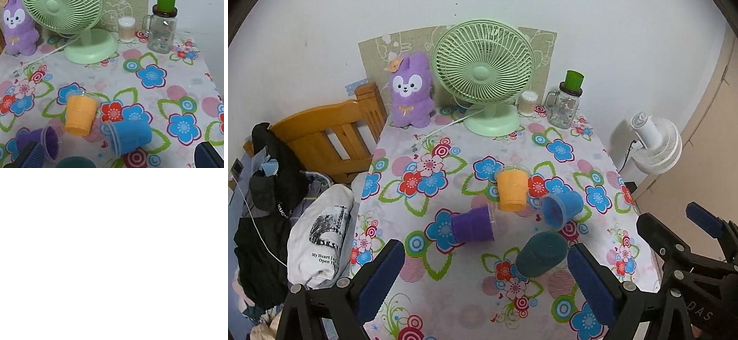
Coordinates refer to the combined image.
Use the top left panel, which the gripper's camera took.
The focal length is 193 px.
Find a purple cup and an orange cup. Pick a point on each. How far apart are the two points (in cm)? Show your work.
Purple cup: at (50, 144), depth ≈ 38.3 cm
Orange cup: at (80, 111), depth ≈ 38.4 cm
Difference across the image ≈ 9.9 cm
Depth difference = 38.4 − 38.3 = 0.1 cm
Total distance = √(difference across the image² + depth difference²) = √(9.9² + 0.1²) = 9.9 cm
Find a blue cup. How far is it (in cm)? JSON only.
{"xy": [128, 136], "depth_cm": 34.3}
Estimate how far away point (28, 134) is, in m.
0.349
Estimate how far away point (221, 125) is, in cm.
41.0
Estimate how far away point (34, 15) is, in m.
0.424
